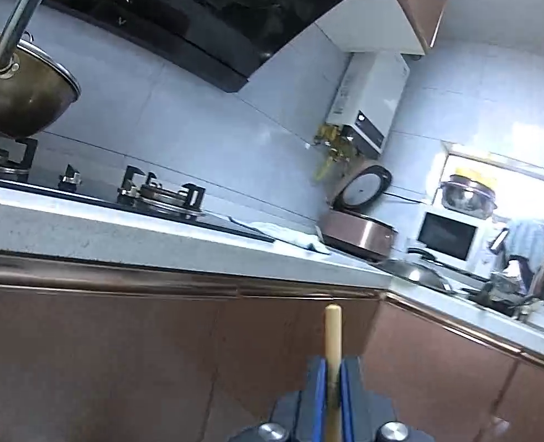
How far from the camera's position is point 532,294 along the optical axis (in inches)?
38.61

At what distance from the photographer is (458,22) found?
4.612ft

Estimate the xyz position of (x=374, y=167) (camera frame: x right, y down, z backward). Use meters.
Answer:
(0.438, -0.243, -1.434)

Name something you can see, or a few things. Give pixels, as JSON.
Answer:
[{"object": "wok", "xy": [1, 87]}]

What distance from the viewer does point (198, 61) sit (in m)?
0.889

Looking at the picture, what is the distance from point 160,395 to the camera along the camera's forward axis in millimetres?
437

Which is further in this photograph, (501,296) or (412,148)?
(412,148)

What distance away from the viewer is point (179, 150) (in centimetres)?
100.1

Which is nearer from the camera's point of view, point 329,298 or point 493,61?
point 329,298

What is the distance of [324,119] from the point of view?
1426 millimetres

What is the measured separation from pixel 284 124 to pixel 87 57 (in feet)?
2.567

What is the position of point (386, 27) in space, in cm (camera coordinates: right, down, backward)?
(37.7, -73.4, -105.7)

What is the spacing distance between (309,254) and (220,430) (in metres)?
0.399

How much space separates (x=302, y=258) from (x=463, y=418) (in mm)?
683

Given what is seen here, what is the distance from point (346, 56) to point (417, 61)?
560 millimetres

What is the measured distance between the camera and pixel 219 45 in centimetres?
86.2

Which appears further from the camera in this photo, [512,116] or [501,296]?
[512,116]

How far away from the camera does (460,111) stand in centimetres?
146.7
